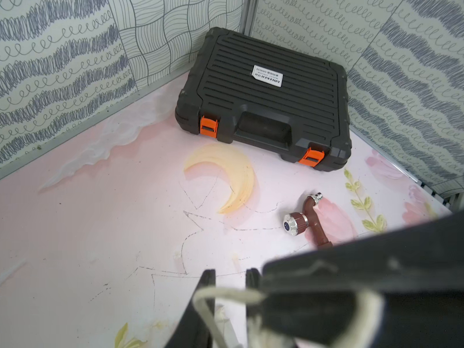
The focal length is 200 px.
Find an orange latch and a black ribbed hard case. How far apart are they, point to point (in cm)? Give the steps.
Orange latch: at (314, 156), depth ≈ 40.3 cm
Black ribbed hard case: at (289, 119), depth ≈ 40.8 cm
Gap across the image ≈ 8.9 cm
Depth gap = 40.8 - 40.3 = 0.5 cm
Distance = √(gap across the image² + depth gap²) = √(8.9² + 0.5²) = 8.9 cm
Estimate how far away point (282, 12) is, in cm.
54.6
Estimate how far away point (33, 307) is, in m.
0.289
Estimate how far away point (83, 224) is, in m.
0.343
